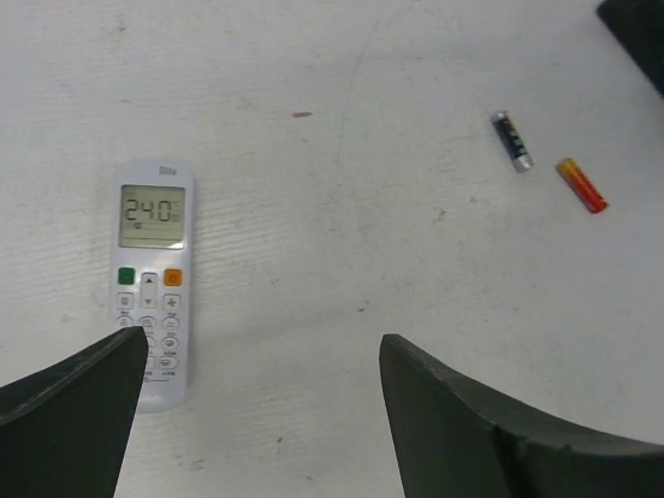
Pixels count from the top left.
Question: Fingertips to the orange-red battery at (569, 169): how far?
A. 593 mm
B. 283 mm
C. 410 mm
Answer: B

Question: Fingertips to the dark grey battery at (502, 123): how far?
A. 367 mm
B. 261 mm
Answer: B

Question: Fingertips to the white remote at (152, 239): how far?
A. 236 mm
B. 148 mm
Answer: B

